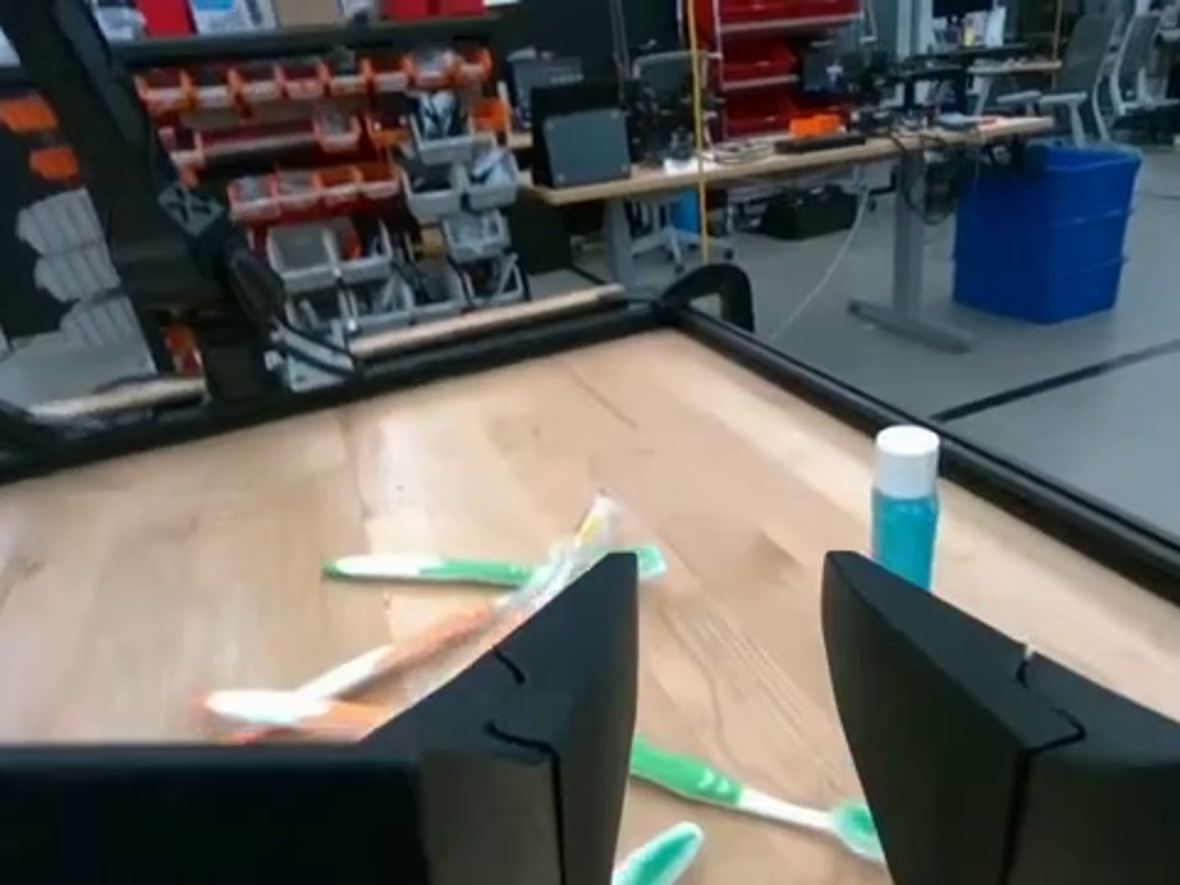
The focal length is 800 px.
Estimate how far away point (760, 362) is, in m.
0.612
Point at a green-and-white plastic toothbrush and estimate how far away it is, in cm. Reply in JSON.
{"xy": [372, 566], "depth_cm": 41.3}
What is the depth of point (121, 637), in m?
0.386
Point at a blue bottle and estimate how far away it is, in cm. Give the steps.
Location: (908, 443)
Endpoints: (873, 507), (937, 507)
Apparent size = 937 - 873 = 64 px
Real size: about 2.3 cm
Depth = focal length * real size / apparent size = 800 * 2.3 / 64 = 28.7 cm
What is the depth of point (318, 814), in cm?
3.6
